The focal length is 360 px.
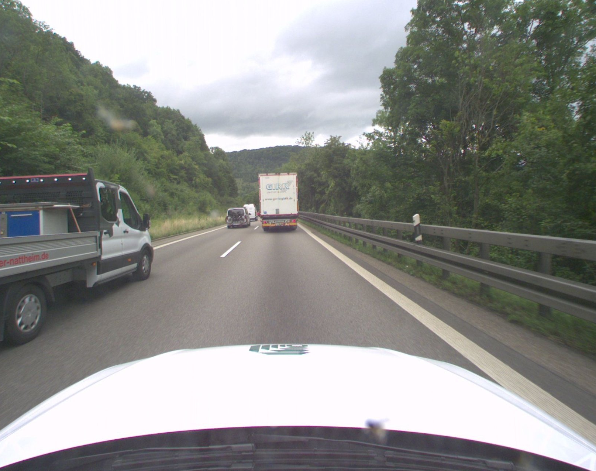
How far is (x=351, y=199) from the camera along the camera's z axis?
42856 millimetres

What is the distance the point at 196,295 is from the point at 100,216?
6.89ft

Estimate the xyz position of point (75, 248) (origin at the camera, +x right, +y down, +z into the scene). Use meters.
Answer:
(-3.38, 0.19, 5.21)

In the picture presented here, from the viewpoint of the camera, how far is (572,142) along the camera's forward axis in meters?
12.2

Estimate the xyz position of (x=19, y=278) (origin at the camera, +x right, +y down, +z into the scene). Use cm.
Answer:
(-385, 58, 474)

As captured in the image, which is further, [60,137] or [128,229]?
[60,137]

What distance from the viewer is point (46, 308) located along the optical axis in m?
5.34

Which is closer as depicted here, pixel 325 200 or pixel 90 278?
pixel 90 278

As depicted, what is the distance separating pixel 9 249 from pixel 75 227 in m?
1.37

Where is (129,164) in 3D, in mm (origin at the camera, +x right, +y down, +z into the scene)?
(-15516, -6396, 31369)

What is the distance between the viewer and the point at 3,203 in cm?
408

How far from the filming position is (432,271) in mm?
7999

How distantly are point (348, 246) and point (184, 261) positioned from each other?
666cm

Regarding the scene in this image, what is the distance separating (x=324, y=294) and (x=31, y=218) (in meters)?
4.67

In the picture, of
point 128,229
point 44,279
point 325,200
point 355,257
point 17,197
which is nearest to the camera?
point 17,197

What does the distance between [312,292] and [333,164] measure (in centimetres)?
4072

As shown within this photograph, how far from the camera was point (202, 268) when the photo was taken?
31.1ft

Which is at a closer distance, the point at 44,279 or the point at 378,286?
the point at 44,279

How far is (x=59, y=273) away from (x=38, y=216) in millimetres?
839

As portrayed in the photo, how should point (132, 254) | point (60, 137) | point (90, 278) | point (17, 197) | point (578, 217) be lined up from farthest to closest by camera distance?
point (60, 137)
point (578, 217)
point (132, 254)
point (90, 278)
point (17, 197)

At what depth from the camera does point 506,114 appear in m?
17.7

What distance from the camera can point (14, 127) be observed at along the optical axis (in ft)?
41.1

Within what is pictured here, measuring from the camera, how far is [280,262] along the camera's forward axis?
10320 millimetres
